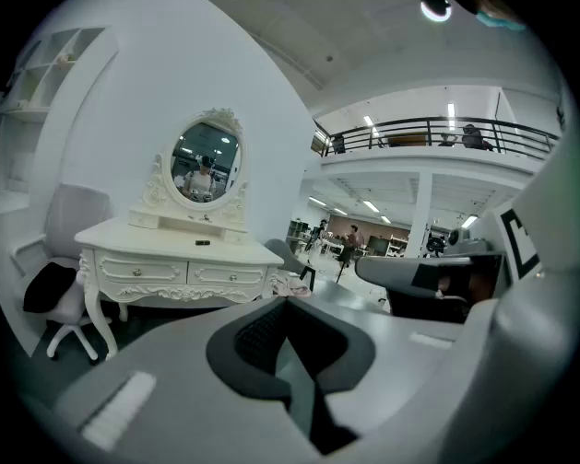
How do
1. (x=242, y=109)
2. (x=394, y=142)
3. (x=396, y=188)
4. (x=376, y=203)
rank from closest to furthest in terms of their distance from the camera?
(x=242, y=109) < (x=394, y=142) < (x=396, y=188) < (x=376, y=203)

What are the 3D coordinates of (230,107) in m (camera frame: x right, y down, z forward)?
(-0.409, -0.862, 0.713)

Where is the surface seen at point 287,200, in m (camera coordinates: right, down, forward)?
(-0.025, -0.293, 1.253)

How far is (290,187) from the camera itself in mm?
1239

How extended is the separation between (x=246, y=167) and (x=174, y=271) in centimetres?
78.5

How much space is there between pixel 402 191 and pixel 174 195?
173.38 inches

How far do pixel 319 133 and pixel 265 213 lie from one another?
11.793 feet

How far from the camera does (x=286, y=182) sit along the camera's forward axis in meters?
1.20

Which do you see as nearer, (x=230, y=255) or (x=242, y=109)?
(x=230, y=255)

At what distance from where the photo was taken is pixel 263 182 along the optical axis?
3.471ft

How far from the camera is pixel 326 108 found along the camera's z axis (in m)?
3.02

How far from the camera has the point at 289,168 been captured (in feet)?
3.86

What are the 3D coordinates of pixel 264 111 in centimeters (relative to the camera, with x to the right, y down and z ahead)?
(-19.8, -94.6, 87.4)

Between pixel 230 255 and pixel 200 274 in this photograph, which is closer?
pixel 200 274

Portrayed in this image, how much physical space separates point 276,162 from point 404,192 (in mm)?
3733

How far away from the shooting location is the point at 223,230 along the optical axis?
2.768ft

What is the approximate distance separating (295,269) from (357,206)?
4.03 meters

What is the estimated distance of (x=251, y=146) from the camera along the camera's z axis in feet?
2.97

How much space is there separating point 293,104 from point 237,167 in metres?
0.84

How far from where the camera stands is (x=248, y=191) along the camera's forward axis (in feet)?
3.27

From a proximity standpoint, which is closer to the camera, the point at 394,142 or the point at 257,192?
the point at 257,192

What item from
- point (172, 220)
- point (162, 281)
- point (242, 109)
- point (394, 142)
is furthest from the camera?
point (394, 142)

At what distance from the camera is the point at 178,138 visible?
0.59 metres
